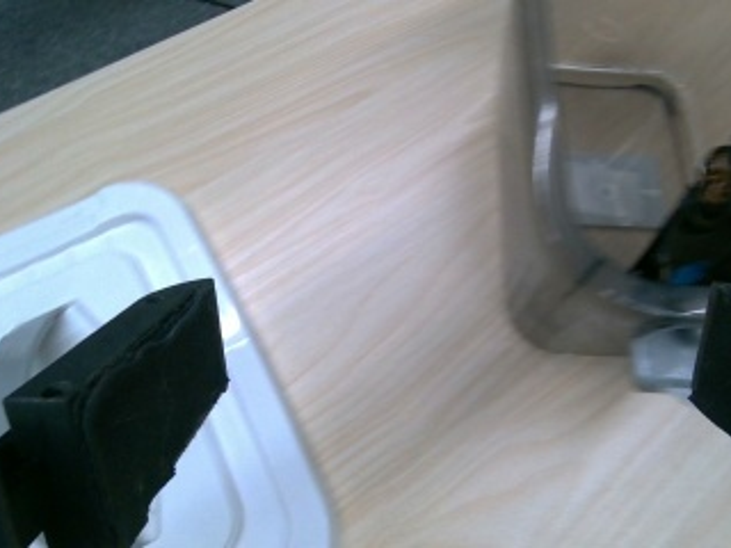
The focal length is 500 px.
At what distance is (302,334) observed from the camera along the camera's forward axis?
0.865ft

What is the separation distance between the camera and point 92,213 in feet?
0.950

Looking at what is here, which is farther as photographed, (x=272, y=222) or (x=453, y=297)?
(x=272, y=222)

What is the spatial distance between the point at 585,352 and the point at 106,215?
26.9cm

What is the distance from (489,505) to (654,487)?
3.19 inches

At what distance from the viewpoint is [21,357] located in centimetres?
22.8

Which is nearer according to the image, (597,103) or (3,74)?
(597,103)

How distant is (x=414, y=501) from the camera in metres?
0.230

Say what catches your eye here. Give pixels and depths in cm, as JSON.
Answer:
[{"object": "lid", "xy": [101, 261], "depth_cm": 28.1}]

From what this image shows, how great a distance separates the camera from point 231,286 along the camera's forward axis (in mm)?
275

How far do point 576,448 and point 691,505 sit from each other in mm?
59

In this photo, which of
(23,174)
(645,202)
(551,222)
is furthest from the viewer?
(23,174)

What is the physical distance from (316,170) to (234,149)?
5.3 centimetres

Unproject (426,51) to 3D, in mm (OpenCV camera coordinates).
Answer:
(41, -151, 334)

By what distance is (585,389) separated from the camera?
0.244 metres

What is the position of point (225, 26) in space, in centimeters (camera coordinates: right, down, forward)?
(-9.6, -17.1, 35.0)

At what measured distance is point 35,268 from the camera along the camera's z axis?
11.13 inches

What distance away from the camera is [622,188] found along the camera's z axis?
286 millimetres
